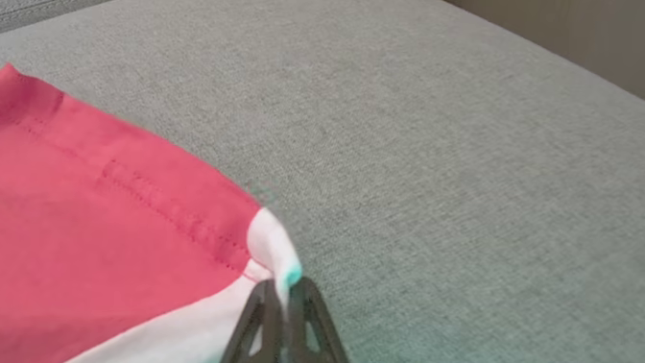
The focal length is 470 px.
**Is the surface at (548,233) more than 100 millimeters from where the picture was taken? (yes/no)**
Yes.

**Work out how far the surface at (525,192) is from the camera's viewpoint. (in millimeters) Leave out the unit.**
171

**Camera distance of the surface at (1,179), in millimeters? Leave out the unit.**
156

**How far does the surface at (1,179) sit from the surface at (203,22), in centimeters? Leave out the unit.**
15.7

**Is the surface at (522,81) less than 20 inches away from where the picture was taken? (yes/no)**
Yes.

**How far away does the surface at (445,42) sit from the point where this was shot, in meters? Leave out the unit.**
0.265

